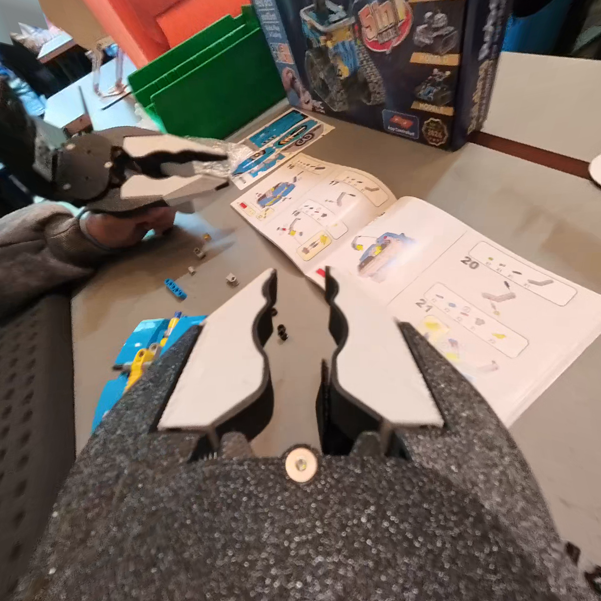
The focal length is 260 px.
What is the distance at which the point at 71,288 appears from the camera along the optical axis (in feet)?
1.23

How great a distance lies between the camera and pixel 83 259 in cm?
35.1

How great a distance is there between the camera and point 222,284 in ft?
0.95

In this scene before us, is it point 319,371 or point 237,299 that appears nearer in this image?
point 237,299

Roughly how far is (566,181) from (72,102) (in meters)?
1.56

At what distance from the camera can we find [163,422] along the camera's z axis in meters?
0.06

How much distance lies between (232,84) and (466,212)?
0.42 meters

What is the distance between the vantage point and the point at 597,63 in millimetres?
287

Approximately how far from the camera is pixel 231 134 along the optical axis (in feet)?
1.56

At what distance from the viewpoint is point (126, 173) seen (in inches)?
11.13

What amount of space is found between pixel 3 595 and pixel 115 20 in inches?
33.37

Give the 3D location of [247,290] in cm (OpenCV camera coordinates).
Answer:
(-2.3, -0.4, 11.2)

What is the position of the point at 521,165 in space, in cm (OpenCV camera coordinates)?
(21.4, -13.1, 25.0)

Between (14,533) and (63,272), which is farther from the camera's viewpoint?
(63,272)

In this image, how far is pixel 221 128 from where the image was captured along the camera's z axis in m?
0.46

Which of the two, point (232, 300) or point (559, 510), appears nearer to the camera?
point (232, 300)

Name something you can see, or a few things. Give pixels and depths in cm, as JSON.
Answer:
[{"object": "dark robot kit box", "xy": [381, 52], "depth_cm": 26.4}, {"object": "sticker sheet", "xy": [283, 137], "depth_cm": 41.6}, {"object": "grey sleeve", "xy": [41, 245], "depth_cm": 32.8}, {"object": "booklet", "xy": [432, 272], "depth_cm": 21.4}, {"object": "grey table", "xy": [482, 174], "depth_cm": 25.9}, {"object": "blue holed beam", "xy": [174, 288], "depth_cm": 30.2}]

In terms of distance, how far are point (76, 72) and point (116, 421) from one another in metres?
3.25
